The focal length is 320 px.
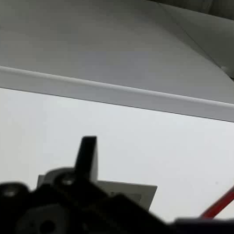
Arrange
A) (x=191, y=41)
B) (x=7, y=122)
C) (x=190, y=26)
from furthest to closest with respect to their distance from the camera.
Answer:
(x=190, y=26)
(x=191, y=41)
(x=7, y=122)

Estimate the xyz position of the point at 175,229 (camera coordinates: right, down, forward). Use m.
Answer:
(0.015, 0.029, 0.083)

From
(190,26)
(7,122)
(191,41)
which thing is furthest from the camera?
(190,26)

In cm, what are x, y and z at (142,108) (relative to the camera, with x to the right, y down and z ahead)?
(3.3, -1.1, 40.3)

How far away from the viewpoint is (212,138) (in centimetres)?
43.4

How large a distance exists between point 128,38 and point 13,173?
1.138ft

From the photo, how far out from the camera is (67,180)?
0.115m

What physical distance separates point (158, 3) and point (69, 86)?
2.539 feet

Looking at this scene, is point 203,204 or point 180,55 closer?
point 203,204

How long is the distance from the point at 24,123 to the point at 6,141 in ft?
0.113

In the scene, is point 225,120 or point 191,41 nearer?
point 225,120

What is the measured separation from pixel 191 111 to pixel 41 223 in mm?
341

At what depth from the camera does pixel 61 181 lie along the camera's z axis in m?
0.115

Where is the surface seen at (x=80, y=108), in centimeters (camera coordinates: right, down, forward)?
(-4.3, -1.1, 38.9)

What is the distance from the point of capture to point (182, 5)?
1.161m

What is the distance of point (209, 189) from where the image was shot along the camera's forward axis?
0.481 meters

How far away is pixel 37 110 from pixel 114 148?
4.38 inches

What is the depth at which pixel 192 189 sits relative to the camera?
0.476 metres

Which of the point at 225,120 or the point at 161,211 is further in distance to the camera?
the point at 161,211

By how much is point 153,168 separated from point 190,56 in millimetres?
273

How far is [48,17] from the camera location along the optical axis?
63.4cm

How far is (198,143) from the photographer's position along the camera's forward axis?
43.5 centimetres

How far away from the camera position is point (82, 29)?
0.616 m
